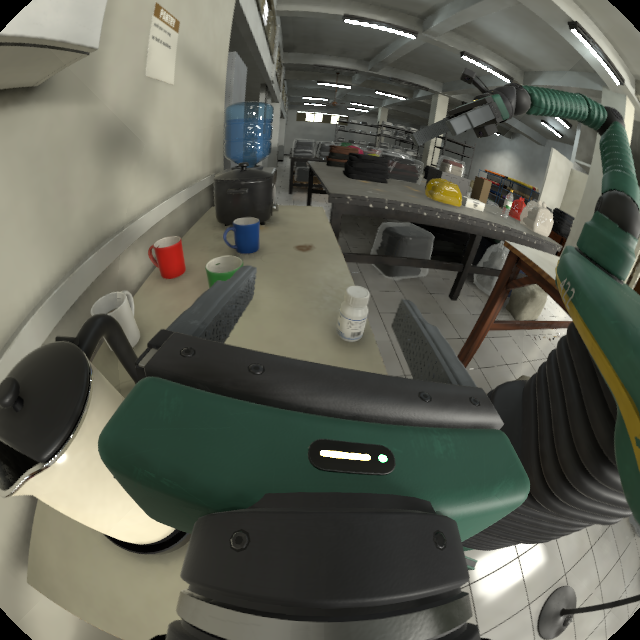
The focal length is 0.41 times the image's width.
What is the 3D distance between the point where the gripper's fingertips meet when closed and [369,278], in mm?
2267

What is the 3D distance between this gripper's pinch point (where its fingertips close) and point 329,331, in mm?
329

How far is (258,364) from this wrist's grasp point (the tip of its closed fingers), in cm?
12.1

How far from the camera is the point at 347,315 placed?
0.455 metres

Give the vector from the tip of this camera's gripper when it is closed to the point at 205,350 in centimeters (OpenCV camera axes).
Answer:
(-3.8, 2.5, -11.5)

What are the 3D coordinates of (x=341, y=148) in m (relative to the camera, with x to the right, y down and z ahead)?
(0.281, -2.241, 2.872)

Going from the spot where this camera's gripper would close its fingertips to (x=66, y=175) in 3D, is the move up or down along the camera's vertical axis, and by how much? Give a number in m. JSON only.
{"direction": "up", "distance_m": 0.258}

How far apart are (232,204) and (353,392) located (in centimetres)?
96.5

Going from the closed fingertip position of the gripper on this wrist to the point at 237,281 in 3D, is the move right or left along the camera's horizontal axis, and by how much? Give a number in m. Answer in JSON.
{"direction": "left", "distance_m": 0.053}

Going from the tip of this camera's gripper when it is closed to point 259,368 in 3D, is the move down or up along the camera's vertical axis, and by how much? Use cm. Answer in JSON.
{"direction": "down", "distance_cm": 2.9}

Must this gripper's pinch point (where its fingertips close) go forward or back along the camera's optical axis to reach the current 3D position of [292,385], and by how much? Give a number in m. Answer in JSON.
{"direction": "back", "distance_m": 0.119}

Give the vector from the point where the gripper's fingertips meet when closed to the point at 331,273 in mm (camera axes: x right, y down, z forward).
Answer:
(26, -110, 509)

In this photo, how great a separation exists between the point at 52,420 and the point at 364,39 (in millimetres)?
6776

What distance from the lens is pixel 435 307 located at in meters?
2.109

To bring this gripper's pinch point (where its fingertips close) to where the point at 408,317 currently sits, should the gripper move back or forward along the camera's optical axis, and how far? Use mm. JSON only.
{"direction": "back", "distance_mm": 21}

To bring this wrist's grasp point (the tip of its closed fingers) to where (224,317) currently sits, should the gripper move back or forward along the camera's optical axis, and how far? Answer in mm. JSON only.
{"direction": "back", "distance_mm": 63}

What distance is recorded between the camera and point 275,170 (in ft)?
4.330

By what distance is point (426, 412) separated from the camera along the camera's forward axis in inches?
2.60

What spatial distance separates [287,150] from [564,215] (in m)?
17.377

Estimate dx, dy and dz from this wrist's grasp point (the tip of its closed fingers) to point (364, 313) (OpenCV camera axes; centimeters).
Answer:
(7.4, 0.5, 27.1)
